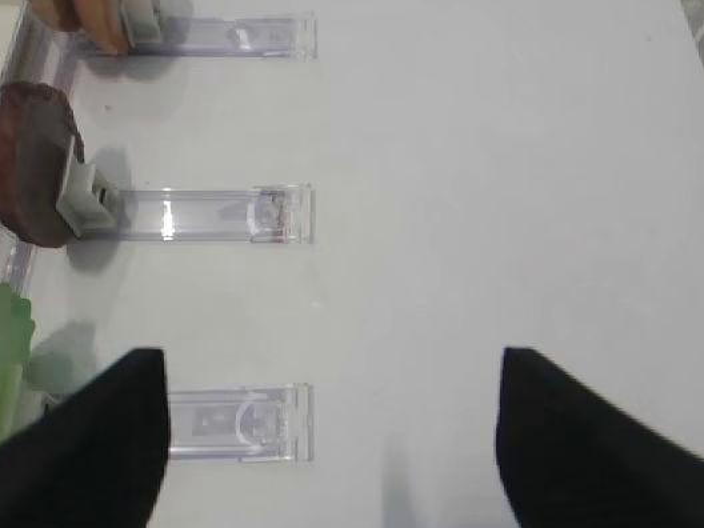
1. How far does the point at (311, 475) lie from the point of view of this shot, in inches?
13.1in or so.
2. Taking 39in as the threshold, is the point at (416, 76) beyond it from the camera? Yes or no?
No.
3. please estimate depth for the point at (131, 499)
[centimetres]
The camera is 10.2cm from the point at (131, 499).
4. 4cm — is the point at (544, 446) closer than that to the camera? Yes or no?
No.
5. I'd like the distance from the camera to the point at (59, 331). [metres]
Somewhere near 0.363m.
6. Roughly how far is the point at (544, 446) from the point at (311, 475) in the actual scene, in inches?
Somewhere around 9.9in.
